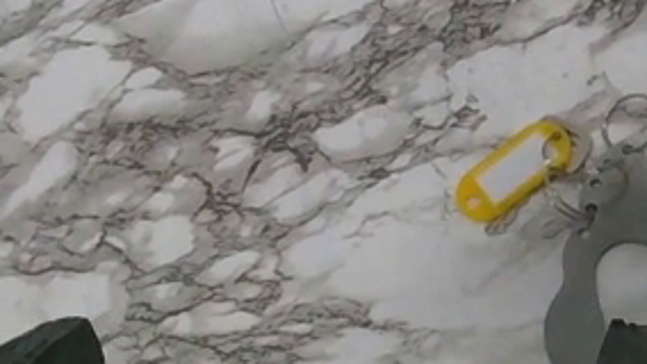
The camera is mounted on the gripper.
Would the yellow tag at pixel (534, 153) mostly fit inside a crop of the image's left half?
A. no
B. yes
=> A. no
Hit the yellow tag at pixel (534, 153) from its right side, as seen in the image: would it move toward the picture's middle?
A. yes
B. no
=> A. yes
